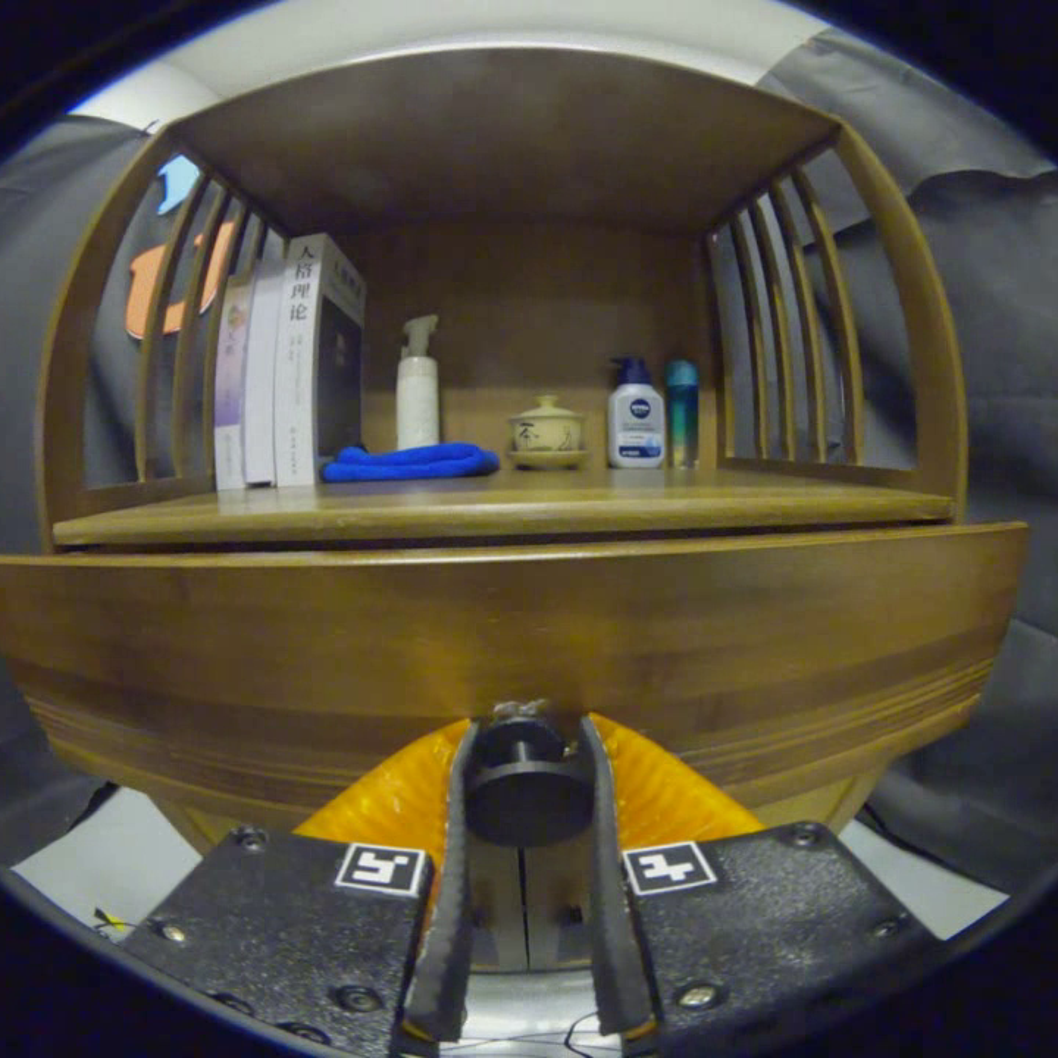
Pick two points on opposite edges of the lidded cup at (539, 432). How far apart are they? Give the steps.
Physical size ≈ 7.3 cm
Edges: (510, 432), (585, 432)
Apparent size = 585 − 510 = 75 px
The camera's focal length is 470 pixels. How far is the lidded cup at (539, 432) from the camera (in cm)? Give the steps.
Distance from the camera = focal length × physical size ÷ apparent size = 470 × 7.3 ÷ 75 = 45.7 cm
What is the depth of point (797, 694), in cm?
16.7
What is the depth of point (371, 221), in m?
0.412
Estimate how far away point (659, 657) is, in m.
0.156
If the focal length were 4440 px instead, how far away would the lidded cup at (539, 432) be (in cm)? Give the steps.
Distance from the camera = focal length × physical size ÷ apparent size = 4440 × 7.3 ÷ 75 = 432.2 cm
